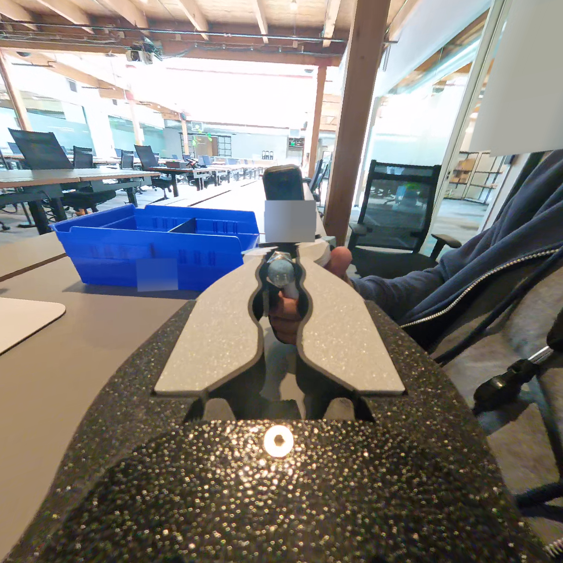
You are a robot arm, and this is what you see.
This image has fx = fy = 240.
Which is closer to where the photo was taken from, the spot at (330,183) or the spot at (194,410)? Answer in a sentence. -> The spot at (194,410) is closest.
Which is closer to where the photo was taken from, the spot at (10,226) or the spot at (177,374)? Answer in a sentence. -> The spot at (177,374) is closest.
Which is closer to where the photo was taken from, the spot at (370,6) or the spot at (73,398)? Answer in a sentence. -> The spot at (73,398) is closest.
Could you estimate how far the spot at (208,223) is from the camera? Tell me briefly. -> Somewhere near 54.5 cm.
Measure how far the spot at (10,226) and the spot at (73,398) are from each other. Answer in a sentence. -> That's roughly 443.3 cm.
